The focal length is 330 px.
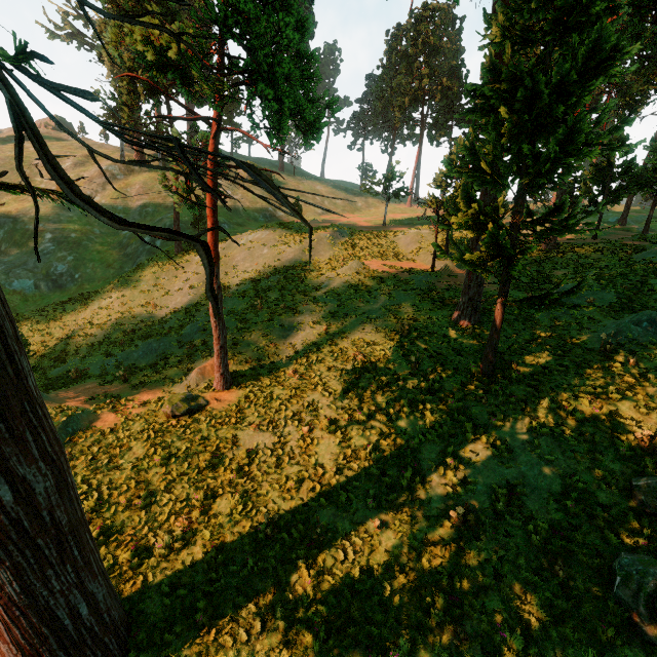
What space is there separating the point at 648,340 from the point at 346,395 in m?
12.1

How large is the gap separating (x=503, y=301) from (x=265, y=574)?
11452mm

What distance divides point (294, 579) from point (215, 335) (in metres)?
10.2

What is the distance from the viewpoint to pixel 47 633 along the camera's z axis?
6.20m

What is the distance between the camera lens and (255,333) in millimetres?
19719

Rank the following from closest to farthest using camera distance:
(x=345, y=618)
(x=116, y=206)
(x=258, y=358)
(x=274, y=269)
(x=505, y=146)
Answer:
(x=345, y=618) → (x=505, y=146) → (x=258, y=358) → (x=274, y=269) → (x=116, y=206)

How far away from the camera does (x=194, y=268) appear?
30.5m

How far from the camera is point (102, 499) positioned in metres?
11.1

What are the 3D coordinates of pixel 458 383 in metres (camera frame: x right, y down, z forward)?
(5.11, 2.16, 12.91)

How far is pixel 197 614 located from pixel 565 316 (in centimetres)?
1841

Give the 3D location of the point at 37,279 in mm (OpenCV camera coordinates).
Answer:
(-28544, -4782, 32219)

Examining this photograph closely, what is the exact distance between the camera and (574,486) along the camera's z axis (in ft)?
28.4

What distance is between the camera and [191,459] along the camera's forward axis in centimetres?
1253

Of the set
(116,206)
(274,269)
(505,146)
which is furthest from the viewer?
(116,206)

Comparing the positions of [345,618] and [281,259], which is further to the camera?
[281,259]

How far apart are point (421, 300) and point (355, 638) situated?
1615cm

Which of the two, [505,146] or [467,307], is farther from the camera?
[467,307]

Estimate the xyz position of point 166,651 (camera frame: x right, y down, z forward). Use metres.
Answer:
(-3.80, 7.60, 7.73)

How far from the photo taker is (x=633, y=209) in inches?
2392

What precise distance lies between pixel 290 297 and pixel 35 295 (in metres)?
26.5

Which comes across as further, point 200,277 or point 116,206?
point 116,206

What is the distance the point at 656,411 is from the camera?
9.92 metres

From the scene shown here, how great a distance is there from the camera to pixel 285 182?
59469 mm
